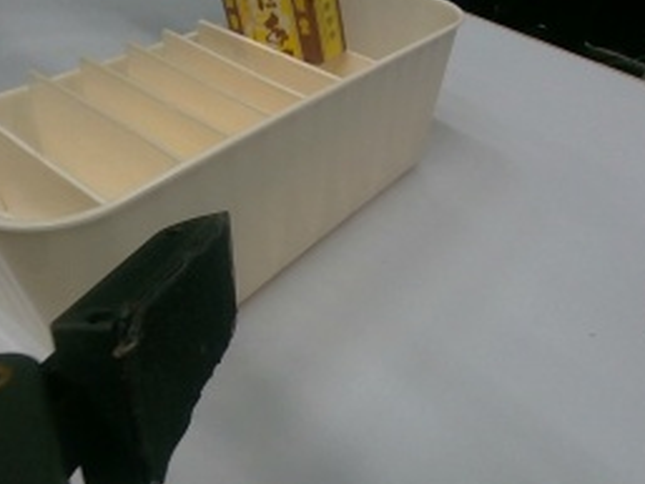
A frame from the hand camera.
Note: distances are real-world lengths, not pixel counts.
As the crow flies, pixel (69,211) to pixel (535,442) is 0.198 m.
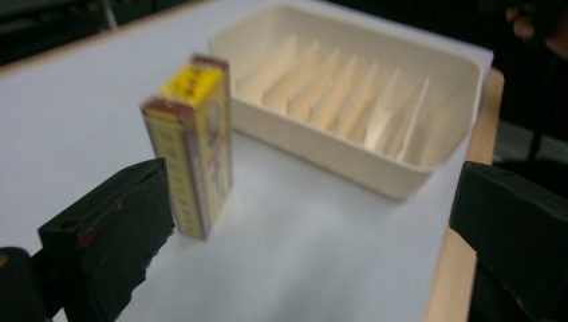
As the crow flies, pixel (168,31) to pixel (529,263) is 0.523 m.
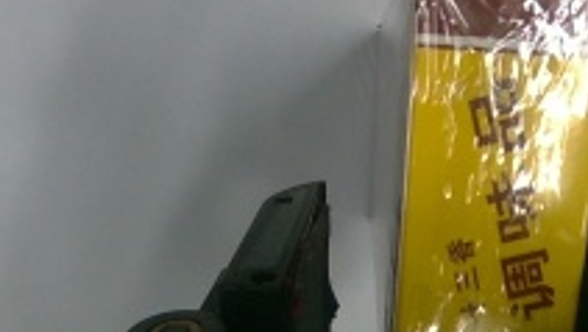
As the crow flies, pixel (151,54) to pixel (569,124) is 0.152 m.
